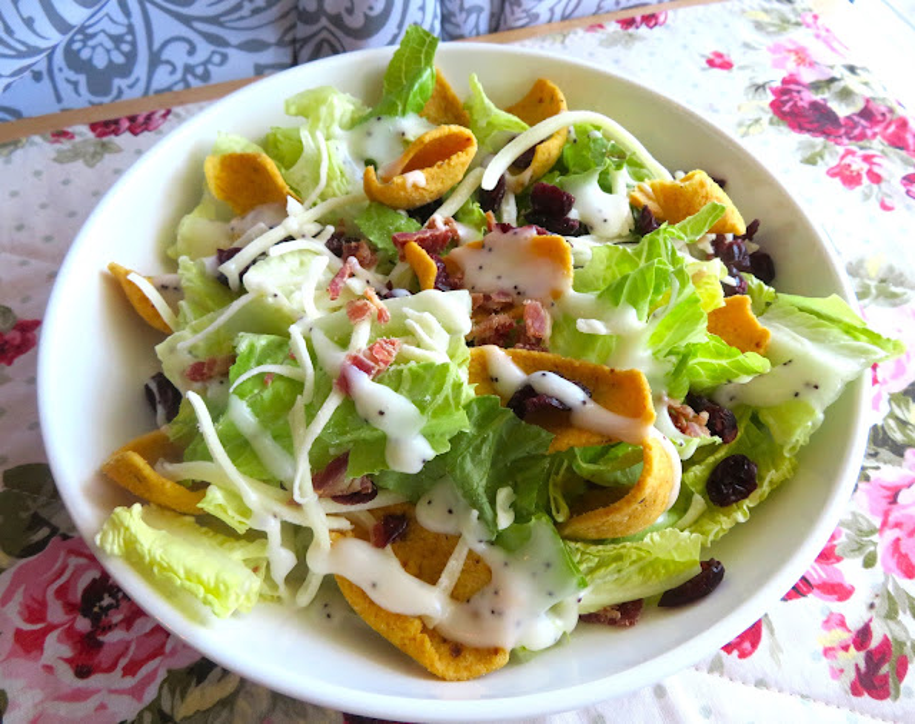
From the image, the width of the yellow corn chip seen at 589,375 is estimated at 2 centimetres.
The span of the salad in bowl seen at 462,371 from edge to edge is 17 centimetres.
